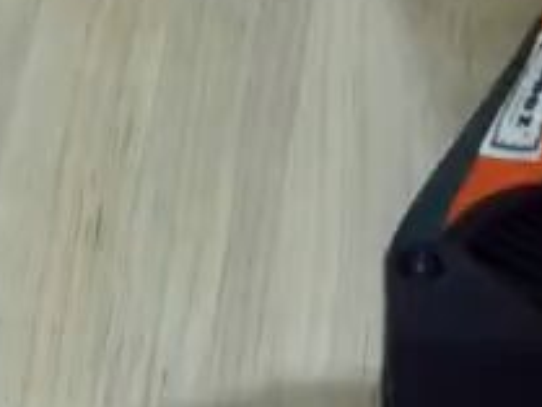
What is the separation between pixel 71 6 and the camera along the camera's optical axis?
0.320m

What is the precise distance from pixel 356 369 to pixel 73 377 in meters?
0.083

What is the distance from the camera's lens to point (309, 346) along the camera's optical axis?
27.3 centimetres

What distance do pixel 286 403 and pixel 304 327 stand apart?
0.070 ft

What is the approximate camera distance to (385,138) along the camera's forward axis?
0.284 m

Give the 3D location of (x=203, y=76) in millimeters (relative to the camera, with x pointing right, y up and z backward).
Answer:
(-21, 41, -303)

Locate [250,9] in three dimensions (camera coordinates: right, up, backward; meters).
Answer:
(-0.006, 0.063, -0.306)

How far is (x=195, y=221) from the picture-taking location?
29.0 cm

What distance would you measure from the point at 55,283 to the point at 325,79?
0.337ft

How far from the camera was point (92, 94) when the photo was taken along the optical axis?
310mm

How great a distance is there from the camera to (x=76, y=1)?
0.320 meters

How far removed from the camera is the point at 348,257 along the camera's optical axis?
10.91 inches

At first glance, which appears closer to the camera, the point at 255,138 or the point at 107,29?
the point at 255,138

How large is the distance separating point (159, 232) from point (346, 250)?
58mm

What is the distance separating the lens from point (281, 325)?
276 mm

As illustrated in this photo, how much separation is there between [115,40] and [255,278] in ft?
0.309

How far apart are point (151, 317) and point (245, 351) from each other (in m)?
0.030

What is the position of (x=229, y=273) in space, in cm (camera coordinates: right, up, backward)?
(-1.2, -2.0, -28.4)

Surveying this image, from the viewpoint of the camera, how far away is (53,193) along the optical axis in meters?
0.303
